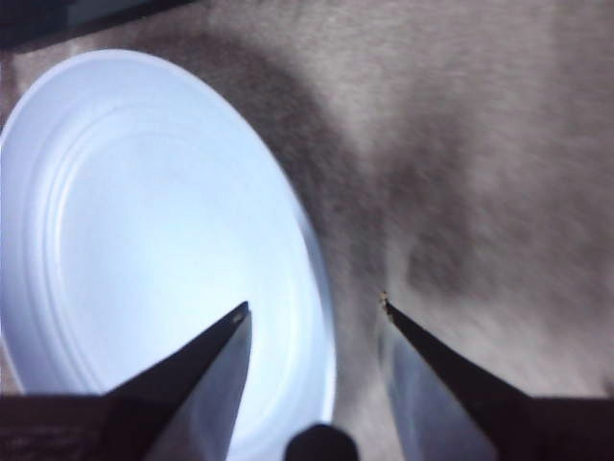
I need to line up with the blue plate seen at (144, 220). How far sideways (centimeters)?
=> Looks like 8.0 cm to the left.
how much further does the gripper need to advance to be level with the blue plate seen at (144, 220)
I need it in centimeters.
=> Around 8.5 cm to go.
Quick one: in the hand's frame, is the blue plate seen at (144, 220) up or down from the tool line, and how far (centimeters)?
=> It's 0.3 cm up.
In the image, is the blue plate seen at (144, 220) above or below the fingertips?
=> The blue plate seen at (144, 220) appears above the fingertips in the image.
